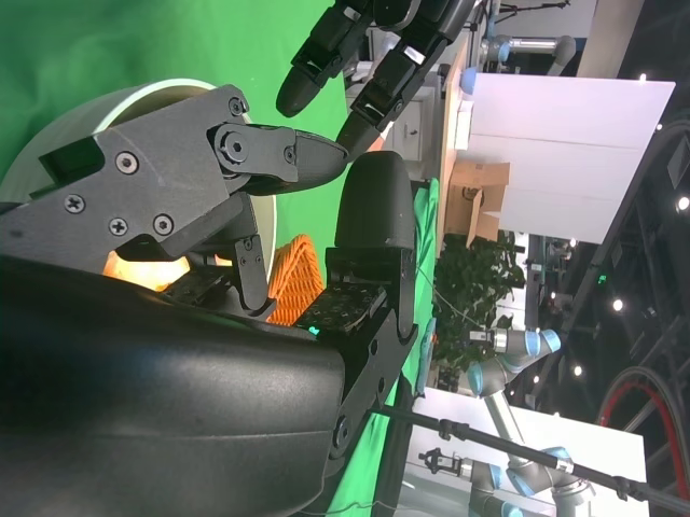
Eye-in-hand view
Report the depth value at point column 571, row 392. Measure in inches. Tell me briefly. Close to 206.1 inches.
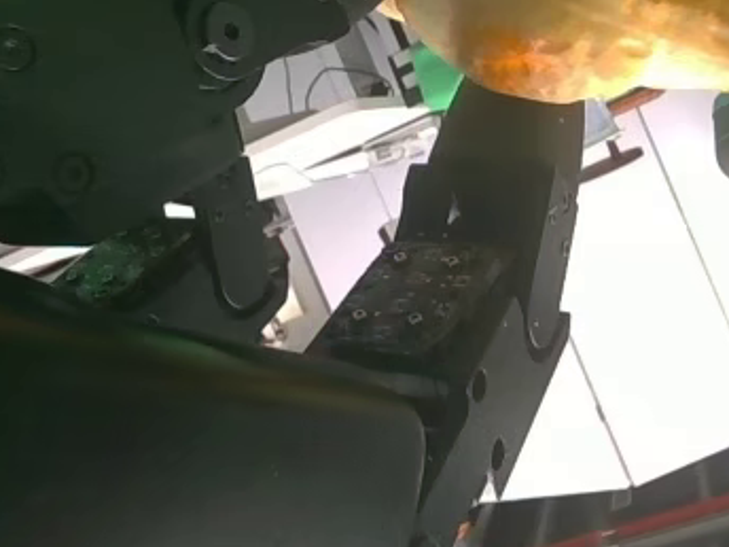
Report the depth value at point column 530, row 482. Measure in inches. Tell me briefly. Close to 87.1 inches.
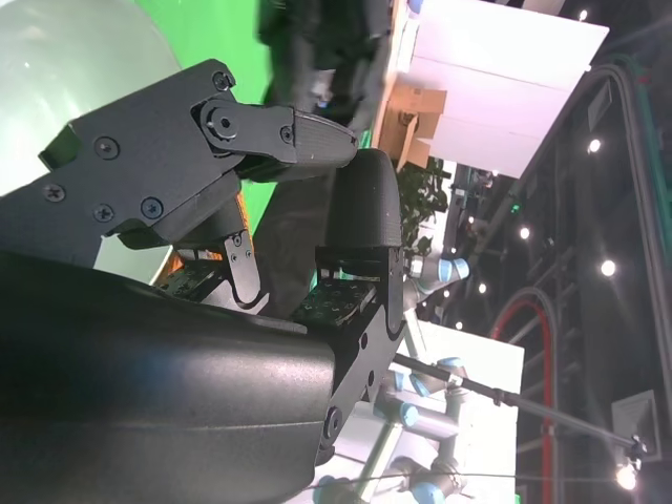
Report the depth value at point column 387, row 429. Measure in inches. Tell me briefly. Close to 55.3 inches.
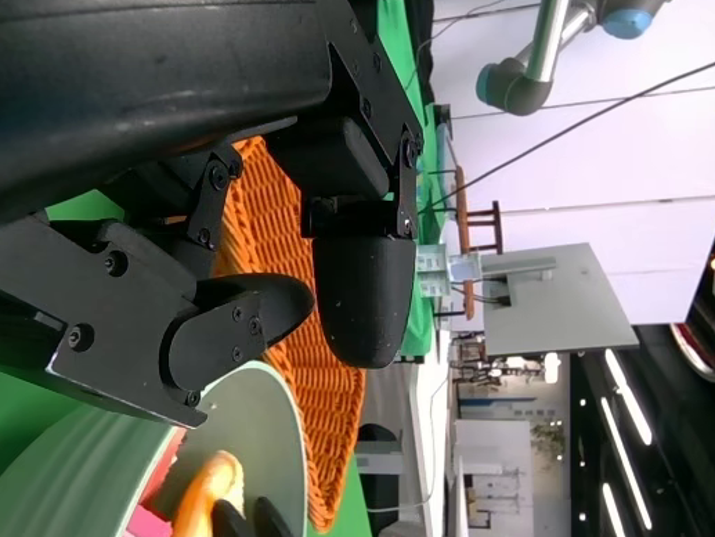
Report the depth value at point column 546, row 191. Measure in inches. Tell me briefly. Close to 79.1 inches.
